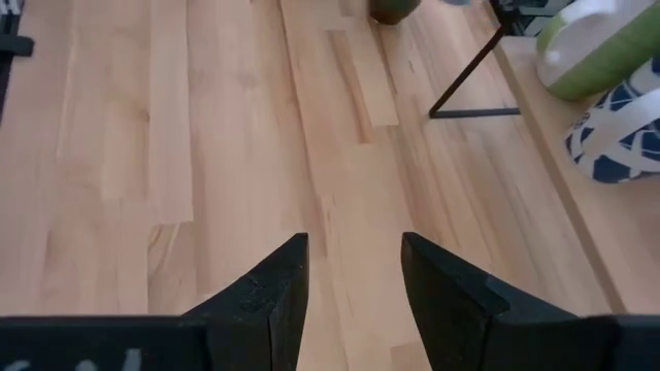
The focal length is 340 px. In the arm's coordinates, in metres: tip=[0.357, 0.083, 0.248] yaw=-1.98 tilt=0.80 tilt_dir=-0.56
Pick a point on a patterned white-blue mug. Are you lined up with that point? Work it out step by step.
Patterned white-blue mug: pixel (626, 158)
Spot straight below the gripper: (298, 311)
Offset right in the image: about 0.234 m
Offset up in the image: about 0.101 m
Image right, in the arm's axes = (cos(yaw), sin(yaw)) = (cos(-1.98), sin(-1.98)) = (-0.398, -0.917)
Image up, in the arm's axes = (-sin(yaw), cos(yaw)) = (0.917, -0.398)
Move = offset right * image right + offset up * image up = 0.234 * (-0.398, -0.917) + 0.101 * (0.917, -0.398) = (-0.001, -0.255) m
New position = tip + move = (0.357, 0.083) + (-0.001, -0.255) = (0.356, -0.172) m
Distance to move = sqrt((-0.001)^2 + (-0.255)^2) = 0.255 m
Lined up (within 0.02 m)? 0.255 >= 0.02, so no
